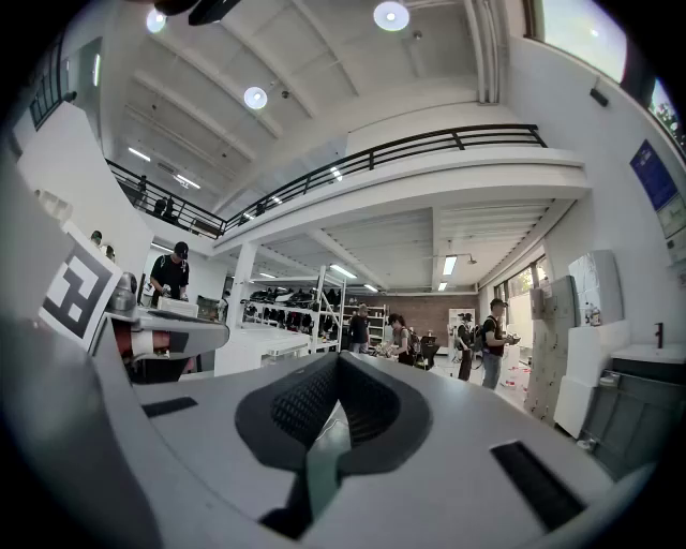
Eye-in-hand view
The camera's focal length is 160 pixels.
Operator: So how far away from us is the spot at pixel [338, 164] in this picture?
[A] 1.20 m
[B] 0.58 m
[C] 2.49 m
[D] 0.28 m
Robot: C
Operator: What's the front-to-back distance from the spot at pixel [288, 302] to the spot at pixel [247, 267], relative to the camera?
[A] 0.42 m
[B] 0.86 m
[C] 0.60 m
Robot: B
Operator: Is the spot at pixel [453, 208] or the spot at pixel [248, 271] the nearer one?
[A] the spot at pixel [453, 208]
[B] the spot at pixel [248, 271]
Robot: A
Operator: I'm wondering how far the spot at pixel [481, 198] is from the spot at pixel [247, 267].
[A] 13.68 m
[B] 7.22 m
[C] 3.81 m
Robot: C
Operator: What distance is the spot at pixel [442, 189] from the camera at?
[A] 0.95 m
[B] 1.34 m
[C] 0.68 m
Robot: B
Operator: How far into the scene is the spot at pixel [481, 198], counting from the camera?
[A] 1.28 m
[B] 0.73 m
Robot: A
